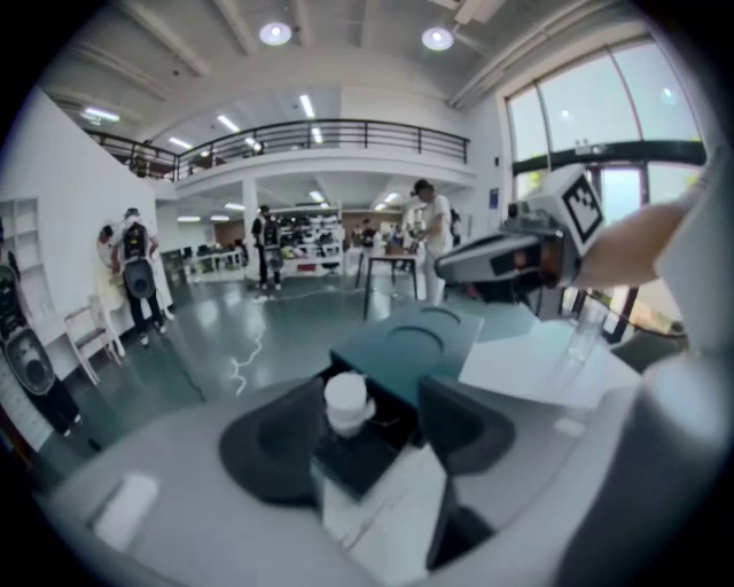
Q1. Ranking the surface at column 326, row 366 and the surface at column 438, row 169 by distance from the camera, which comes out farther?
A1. surface at column 438, row 169

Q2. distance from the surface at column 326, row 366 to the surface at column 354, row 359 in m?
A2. 1.16

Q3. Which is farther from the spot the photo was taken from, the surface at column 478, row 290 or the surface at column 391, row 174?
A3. surface at column 391, row 174

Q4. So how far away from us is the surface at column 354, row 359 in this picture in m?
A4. 0.21

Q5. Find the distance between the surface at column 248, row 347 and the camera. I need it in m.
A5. 1.37

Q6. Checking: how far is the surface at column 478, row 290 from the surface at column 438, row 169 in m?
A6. 4.30

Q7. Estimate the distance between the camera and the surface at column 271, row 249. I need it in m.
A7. 2.66

